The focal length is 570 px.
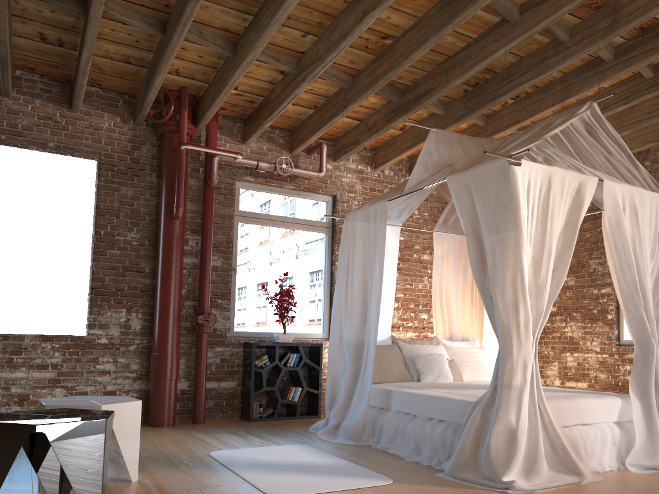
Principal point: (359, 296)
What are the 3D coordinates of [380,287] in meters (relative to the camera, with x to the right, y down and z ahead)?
(0.19, -0.07, 4.87)

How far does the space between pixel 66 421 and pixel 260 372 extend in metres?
3.54

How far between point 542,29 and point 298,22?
193 centimetres

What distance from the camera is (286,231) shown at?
6781 mm

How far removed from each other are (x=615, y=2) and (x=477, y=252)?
7.54ft

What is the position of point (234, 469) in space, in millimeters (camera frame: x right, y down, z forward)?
(-820, 1160, 3802)

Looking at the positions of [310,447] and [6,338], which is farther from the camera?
[6,338]

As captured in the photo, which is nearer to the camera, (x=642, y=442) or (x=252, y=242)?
(x=642, y=442)

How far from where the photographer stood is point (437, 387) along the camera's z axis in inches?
192

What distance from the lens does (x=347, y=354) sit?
206 inches

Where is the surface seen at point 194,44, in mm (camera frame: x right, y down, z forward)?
(-1432, -2200, 4952)

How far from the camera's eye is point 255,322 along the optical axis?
6521 mm

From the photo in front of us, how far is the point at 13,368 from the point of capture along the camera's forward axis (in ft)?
17.1

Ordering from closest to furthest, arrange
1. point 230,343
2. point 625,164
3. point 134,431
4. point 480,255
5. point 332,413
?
point 134,431 → point 480,255 → point 625,164 → point 332,413 → point 230,343

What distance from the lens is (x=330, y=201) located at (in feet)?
23.2

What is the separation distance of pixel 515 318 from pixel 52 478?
2.84m

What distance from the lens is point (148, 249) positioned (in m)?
5.88

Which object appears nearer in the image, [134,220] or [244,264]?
[134,220]

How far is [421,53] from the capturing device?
463cm

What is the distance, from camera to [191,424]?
18.9 ft

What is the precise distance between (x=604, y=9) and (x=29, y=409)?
602 cm

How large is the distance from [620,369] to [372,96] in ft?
14.2

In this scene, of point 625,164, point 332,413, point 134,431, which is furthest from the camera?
point 332,413
